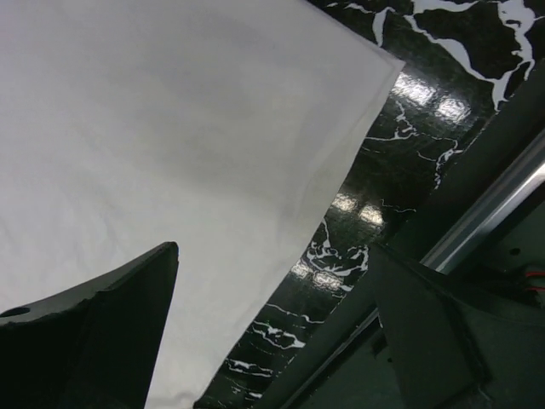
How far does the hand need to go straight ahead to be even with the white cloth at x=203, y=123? 9.2 centimetres
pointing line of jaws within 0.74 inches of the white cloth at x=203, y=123 no
